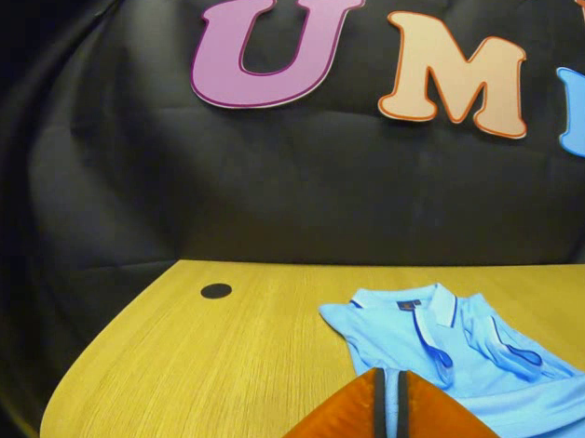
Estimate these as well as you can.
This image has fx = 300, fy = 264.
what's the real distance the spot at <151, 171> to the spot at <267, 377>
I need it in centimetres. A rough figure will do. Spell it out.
Forty-eight centimetres

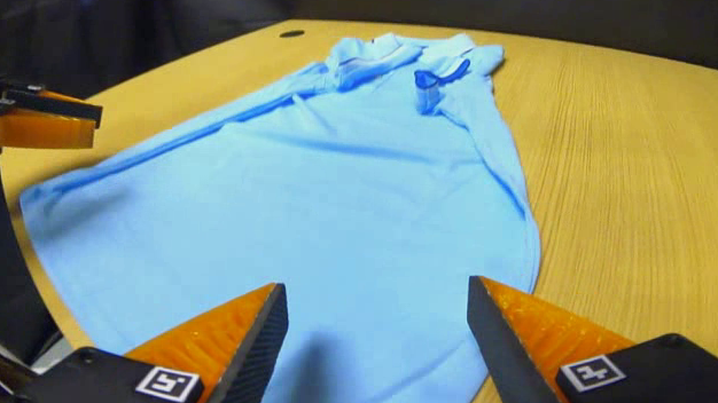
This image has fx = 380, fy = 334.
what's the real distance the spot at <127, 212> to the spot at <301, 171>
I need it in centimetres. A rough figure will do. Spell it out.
Sixteen centimetres

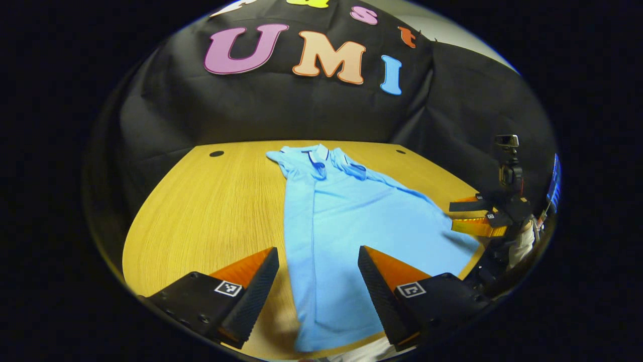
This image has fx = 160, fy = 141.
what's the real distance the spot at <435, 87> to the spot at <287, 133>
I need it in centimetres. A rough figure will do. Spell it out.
Eighty-six centimetres

